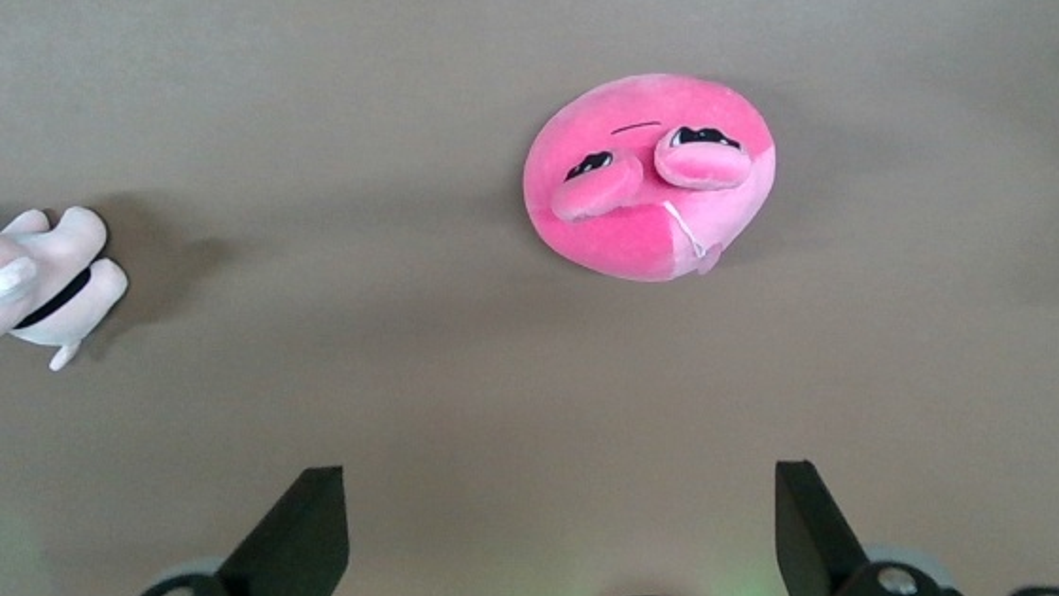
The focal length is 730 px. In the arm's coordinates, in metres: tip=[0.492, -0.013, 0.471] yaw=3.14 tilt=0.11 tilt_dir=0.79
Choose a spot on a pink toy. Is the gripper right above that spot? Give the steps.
Pink toy: at (649, 171)
Where the gripper would land: (626, 205)
Error right in the image ≈ 0.015 m
Error up in the image ≈ 0.023 m
Image right, in the arm's axes = (cos(yaw), sin(yaw)) = (cos(3.14), sin(3.14)) = (-1.000, 0.002)
Image up, in the arm's axes = (-sin(yaw), cos(yaw)) = (-0.002, -1.000)
Move = error right × image right + error up × image up = 0.015 × (-1.000, 0.002) + 0.023 × (-0.002, -1.000) = (-0.015, -0.023) m
New position = tip + move = (0.492, -0.013) + (-0.015, -0.023) = (0.477, -0.036) m
Length of the move = √((-0.015)² + (-0.023)²) = 0.027 m
Lined up (within 0.02 m)? 0.027 ≥ 0.02, so no
